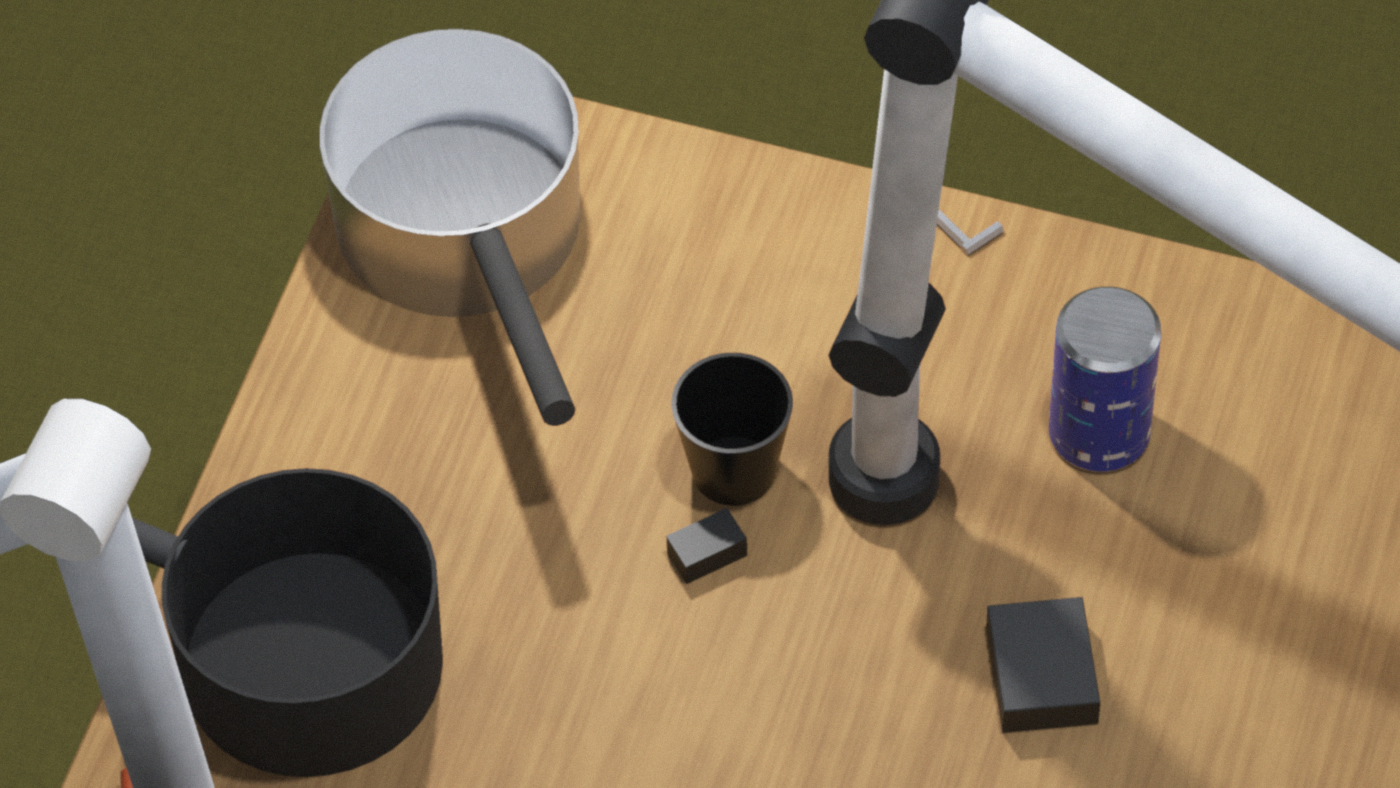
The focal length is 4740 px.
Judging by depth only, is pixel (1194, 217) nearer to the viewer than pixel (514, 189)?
Yes.
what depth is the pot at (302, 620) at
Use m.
About 3.01m.
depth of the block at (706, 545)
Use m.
About 3.01m.
